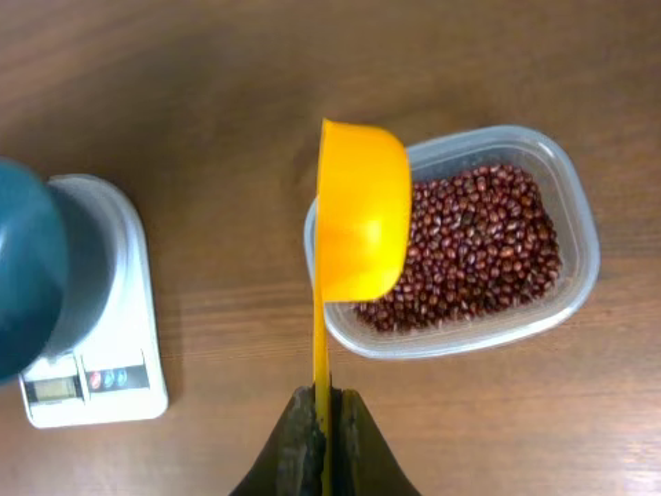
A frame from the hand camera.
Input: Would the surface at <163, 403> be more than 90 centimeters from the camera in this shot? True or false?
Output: false
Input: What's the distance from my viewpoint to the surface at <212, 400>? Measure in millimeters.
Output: 380 millimeters
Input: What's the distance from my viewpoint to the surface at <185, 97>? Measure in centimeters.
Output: 40.9 centimeters
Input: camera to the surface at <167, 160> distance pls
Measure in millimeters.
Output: 411 millimeters
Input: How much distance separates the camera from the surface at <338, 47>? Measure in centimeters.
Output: 36.7 centimeters
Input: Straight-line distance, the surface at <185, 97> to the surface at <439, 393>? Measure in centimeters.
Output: 33.5 centimeters
